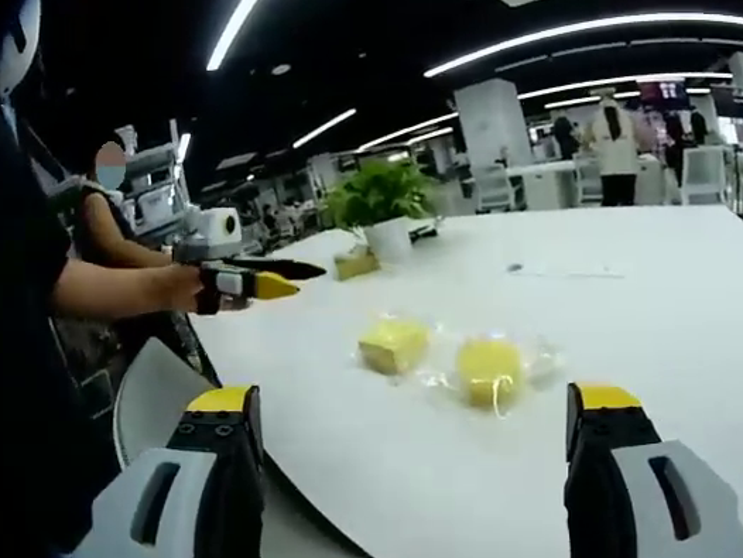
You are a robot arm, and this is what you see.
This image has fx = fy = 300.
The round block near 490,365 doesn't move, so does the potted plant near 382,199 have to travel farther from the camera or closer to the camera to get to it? Closer
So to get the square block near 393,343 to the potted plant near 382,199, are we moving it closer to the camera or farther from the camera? Farther
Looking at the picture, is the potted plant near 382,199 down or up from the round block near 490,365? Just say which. Up
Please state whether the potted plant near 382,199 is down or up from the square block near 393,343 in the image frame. Up
